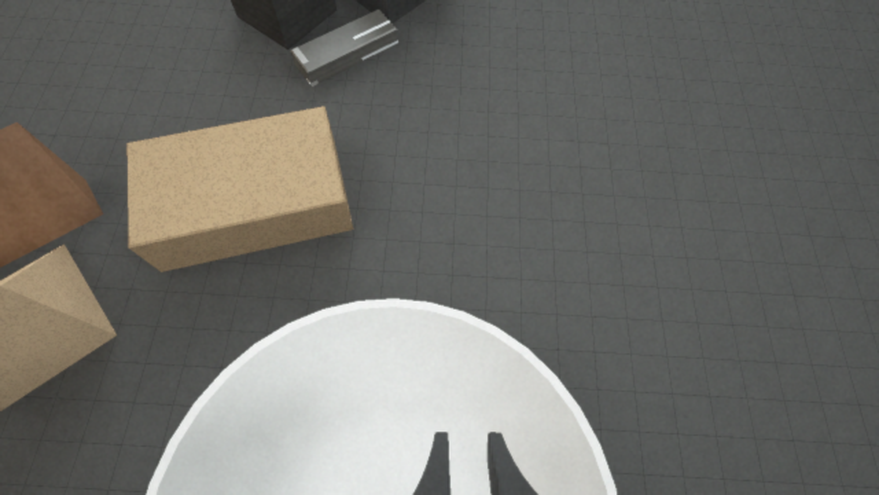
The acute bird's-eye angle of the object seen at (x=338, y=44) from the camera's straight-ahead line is 51°.
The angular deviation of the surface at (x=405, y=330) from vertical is 34°.
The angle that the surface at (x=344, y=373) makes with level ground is 43°.
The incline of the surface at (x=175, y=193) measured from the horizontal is 0°.
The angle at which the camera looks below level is 66°.
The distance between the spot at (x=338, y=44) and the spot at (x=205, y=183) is 4 in.
